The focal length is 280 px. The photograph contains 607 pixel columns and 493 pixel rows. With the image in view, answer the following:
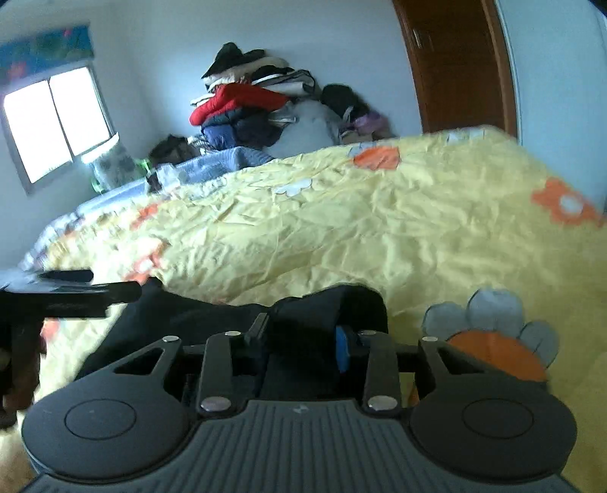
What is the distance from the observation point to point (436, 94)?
1884 mm

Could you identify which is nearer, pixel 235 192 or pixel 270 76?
pixel 235 192

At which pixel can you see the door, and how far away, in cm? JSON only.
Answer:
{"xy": [459, 65], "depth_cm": 166.6}

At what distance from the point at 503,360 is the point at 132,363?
0.19 meters

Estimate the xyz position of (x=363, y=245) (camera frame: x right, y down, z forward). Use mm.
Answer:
(58, -10, 278)

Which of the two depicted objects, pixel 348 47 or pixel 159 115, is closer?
pixel 348 47

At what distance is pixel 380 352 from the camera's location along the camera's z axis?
8.2 cm

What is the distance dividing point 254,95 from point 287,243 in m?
1.82

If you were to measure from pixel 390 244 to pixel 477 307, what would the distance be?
0.11 m

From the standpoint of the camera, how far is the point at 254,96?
174.4cm

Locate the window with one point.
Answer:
(57, 125)

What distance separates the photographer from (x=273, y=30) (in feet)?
6.26

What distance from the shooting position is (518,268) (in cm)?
18.4

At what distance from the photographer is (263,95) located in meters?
1.79

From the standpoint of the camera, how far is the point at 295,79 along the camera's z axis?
1.90 m

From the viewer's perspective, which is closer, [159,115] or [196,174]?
[196,174]

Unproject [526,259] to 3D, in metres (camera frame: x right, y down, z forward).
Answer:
(0.186, 0.003, 0.186)

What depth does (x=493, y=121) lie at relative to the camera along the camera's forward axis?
1.82 m

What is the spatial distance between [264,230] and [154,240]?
25.5 cm
